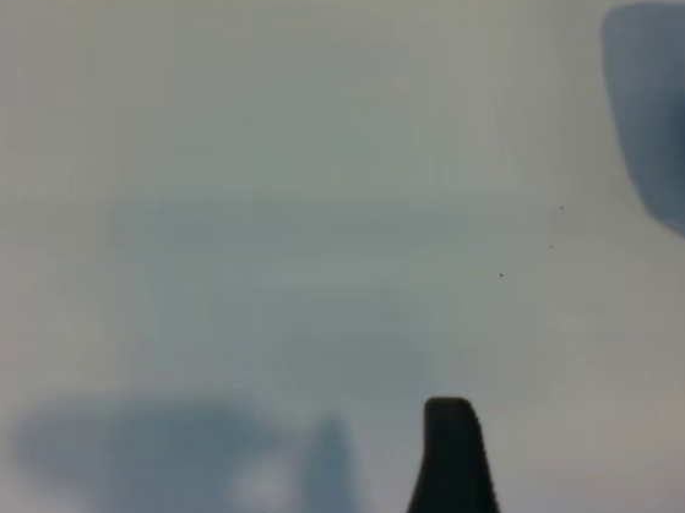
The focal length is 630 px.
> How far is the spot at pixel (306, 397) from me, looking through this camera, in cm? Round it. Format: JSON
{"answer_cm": 26}
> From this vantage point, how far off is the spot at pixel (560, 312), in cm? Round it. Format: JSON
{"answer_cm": 28}
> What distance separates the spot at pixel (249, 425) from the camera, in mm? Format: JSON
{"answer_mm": 254}
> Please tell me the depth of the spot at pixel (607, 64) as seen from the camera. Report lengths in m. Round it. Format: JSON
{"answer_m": 0.36}
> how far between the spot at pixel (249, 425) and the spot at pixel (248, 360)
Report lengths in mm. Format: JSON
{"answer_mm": 27}
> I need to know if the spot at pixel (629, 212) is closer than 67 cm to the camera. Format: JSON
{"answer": true}
